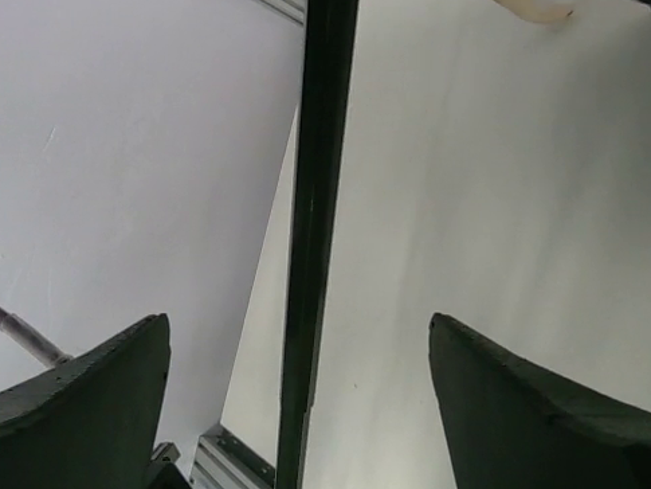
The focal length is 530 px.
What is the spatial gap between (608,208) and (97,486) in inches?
16.73

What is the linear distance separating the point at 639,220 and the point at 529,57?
0.671 ft

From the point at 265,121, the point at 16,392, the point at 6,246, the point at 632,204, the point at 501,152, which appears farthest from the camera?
the point at 265,121

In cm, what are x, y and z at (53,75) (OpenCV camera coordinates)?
(-36.7, -22.7, 69.7)

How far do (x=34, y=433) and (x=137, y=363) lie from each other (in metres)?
0.045

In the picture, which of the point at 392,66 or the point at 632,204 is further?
the point at 392,66

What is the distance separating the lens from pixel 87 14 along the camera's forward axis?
720 millimetres

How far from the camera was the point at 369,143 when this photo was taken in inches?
27.13

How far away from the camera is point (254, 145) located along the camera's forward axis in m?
0.877

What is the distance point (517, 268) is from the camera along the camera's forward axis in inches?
18.55

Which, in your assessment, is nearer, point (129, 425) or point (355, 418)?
point (129, 425)

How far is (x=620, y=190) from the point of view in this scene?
41.5cm

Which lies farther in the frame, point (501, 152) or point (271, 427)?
point (271, 427)

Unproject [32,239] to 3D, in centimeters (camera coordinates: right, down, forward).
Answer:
(-39.5, -0.7, 68.8)

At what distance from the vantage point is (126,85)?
2.474ft

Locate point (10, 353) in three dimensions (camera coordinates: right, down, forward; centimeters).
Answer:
(-42.3, 14.6, 67.5)

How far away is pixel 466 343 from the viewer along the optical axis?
119 mm

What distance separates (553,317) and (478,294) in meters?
0.079

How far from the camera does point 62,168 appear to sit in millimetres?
708

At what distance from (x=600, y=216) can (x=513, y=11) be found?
0.771 feet

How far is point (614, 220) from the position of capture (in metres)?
0.413

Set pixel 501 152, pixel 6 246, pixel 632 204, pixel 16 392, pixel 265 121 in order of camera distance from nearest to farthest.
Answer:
pixel 16 392
pixel 632 204
pixel 501 152
pixel 6 246
pixel 265 121

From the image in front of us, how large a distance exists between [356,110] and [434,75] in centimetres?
13.8
